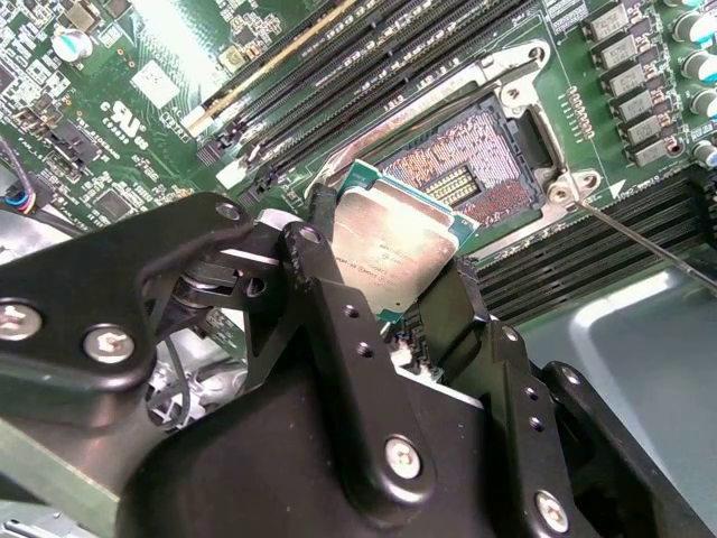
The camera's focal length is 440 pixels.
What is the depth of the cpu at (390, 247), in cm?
15.0
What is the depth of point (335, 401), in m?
0.070
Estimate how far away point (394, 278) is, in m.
0.152
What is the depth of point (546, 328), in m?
0.218
